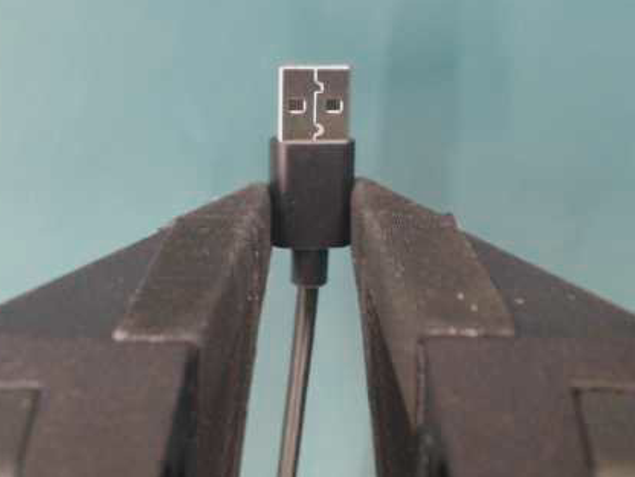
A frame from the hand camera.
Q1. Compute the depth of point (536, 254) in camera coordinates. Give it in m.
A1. Roughly 0.206 meters.

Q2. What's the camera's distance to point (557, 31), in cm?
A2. Roughly 19.1 centimeters from the viewpoint.

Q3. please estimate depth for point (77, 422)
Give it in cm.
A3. 7.7 centimeters from the camera.

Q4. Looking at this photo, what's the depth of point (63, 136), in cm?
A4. Close to 18.9 centimeters.

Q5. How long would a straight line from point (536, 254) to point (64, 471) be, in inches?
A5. ~5.9 inches

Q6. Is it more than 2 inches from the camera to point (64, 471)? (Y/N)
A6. Y

